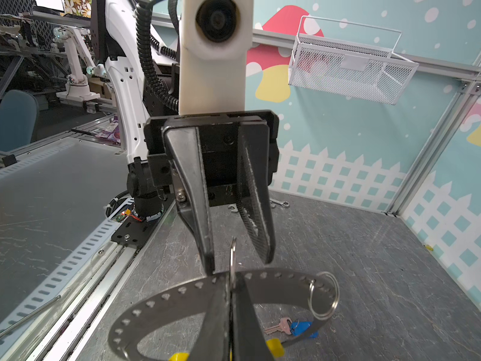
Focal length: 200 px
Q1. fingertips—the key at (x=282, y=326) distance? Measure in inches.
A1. 12.6

